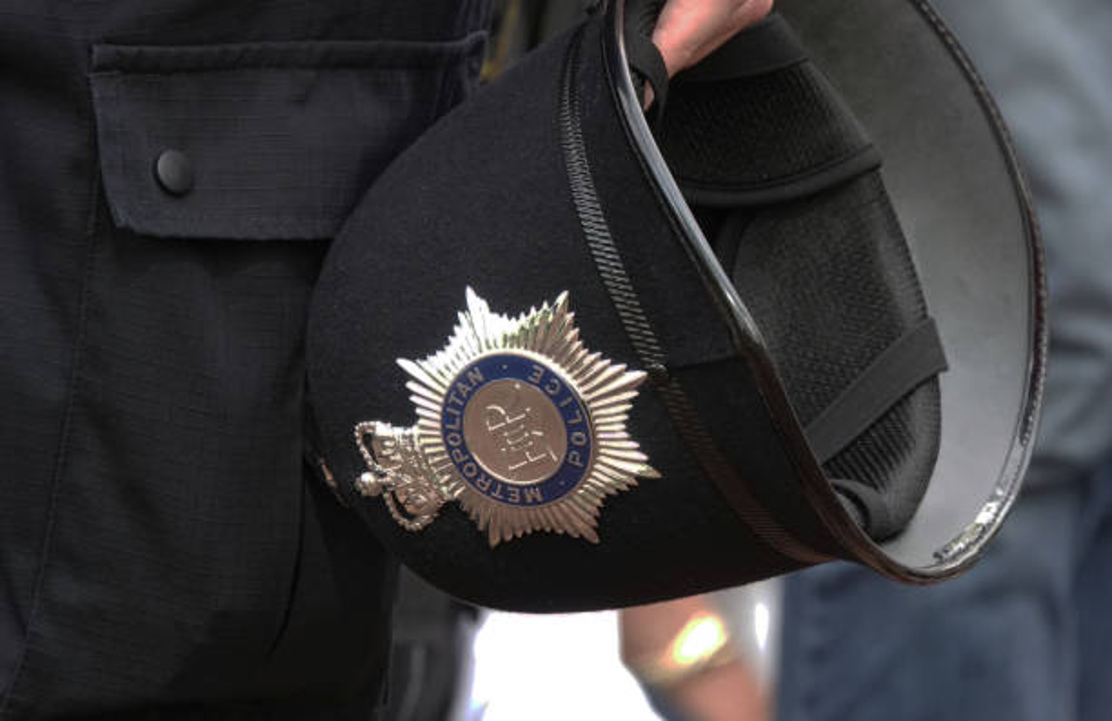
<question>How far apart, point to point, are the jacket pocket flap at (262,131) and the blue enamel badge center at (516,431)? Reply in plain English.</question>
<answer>Straight line: 155 millimeters.</answer>
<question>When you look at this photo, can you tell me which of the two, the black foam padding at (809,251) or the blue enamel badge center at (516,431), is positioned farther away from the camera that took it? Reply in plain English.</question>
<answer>The black foam padding is further.</answer>
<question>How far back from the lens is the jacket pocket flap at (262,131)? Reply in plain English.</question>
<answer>About 939 millimeters.</answer>
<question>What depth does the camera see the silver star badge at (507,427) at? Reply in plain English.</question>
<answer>The silver star badge at (507,427) sits about 890 millimeters away.</answer>
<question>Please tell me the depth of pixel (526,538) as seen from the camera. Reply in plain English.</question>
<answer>I'd say 908 millimeters.</answer>
